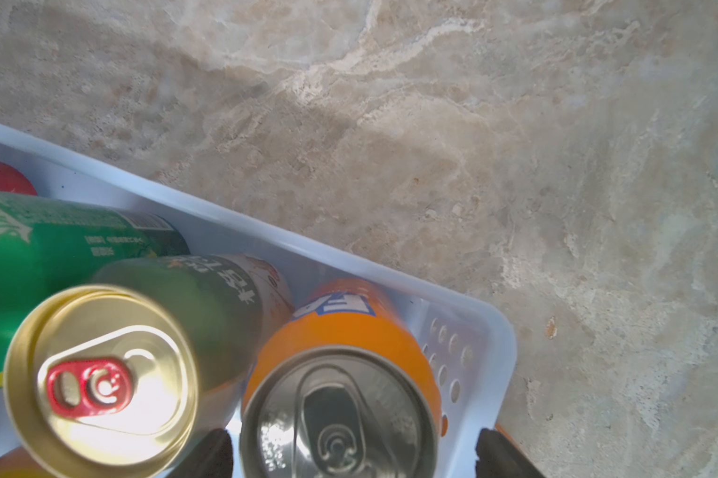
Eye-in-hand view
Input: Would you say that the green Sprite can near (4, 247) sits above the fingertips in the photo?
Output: Yes.
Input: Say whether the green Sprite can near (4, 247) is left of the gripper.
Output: Yes.
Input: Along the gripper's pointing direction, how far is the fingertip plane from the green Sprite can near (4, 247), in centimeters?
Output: Looks like 2.5 cm.
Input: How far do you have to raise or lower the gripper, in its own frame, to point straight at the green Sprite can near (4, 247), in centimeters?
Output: Move 4.9 cm up.
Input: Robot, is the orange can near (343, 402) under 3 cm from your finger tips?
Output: Yes.
